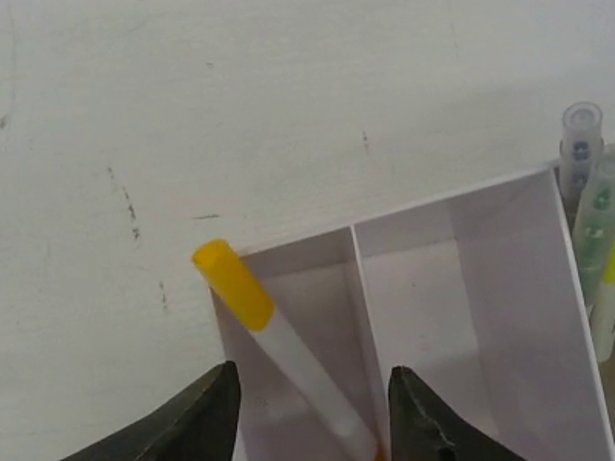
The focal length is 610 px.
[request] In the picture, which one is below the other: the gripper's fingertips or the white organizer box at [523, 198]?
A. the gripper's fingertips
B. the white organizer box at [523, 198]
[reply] A.
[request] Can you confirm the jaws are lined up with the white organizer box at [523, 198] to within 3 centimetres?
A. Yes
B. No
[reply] B.
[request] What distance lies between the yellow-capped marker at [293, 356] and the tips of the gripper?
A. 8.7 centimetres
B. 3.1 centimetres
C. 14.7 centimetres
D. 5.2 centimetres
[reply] D.
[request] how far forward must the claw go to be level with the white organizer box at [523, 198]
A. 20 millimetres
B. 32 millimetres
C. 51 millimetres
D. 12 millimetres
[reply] C.
